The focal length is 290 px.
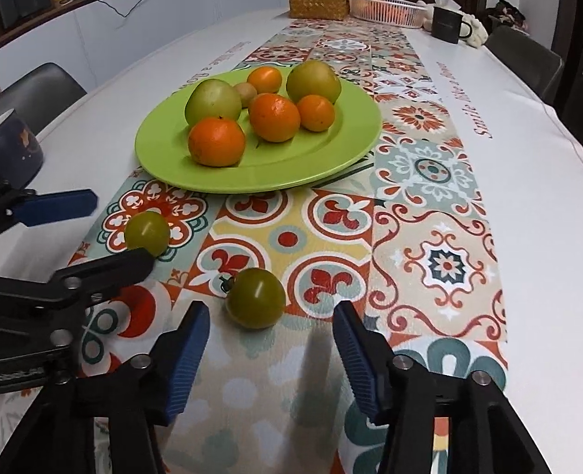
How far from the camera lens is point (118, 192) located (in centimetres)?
20.0

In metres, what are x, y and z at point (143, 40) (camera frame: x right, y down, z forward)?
(-0.650, -0.886, 0.925)

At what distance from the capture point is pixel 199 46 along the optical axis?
1.572ft

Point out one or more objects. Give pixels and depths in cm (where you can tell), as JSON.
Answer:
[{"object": "dark blue mug", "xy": [8, 152]}, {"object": "black mug", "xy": [447, 25], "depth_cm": 51.1}, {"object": "white basket", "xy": [387, 9], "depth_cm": 56.3}, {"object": "wicker box", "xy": [318, 3], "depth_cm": 58.3}, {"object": "green plate", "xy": [350, 148], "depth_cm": 19.1}]

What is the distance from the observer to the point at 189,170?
18.5 centimetres

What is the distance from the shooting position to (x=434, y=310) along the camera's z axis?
0.14 m

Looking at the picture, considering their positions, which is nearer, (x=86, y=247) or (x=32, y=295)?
(x=32, y=295)

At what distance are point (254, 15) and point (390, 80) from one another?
69.9cm

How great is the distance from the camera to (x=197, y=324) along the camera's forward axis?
0.328 ft

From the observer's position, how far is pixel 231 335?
5.22 inches

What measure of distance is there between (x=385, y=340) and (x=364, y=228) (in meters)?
0.09

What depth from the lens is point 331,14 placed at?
0.60m

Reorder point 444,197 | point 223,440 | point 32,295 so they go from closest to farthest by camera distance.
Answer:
point 32,295
point 223,440
point 444,197

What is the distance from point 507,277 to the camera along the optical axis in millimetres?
145

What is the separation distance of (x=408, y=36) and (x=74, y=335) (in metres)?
0.77

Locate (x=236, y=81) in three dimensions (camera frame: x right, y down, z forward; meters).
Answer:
(-0.060, -0.174, 0.281)

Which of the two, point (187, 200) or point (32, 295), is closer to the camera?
point (32, 295)

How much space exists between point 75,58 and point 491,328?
1.24 m
